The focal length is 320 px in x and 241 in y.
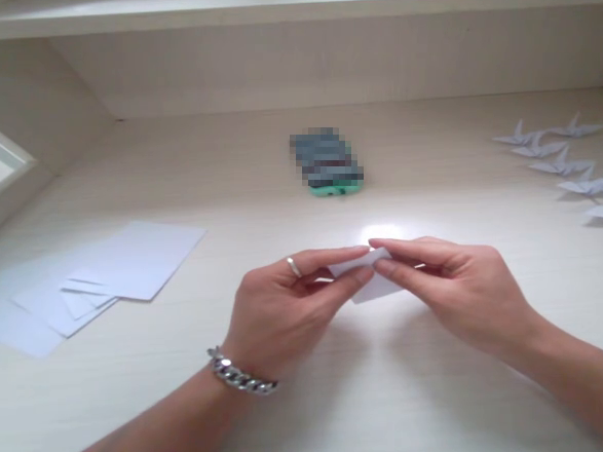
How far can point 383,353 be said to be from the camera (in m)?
0.270

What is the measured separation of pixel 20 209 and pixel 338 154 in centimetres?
41.7

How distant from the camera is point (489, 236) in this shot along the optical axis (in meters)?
0.330

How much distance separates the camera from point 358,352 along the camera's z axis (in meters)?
0.276

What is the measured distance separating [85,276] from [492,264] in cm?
37.9

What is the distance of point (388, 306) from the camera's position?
0.957ft

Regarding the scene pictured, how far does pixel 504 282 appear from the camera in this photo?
0.644ft

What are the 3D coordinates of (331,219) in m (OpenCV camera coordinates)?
(0.036, -0.011, 0.383)

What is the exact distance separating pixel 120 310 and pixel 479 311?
0.309 m

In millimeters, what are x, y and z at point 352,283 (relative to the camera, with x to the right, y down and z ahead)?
(38, 55, 240)

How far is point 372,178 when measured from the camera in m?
0.421

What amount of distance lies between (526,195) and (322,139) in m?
0.305

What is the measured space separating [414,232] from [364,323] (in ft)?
0.453

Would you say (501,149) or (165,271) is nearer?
(165,271)

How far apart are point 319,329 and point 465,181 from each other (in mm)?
303

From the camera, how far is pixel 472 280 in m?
0.200

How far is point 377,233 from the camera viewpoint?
0.360 meters

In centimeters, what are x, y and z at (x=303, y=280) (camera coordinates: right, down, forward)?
(0.4, 5.7, 27.4)

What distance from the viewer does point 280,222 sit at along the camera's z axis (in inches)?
15.45
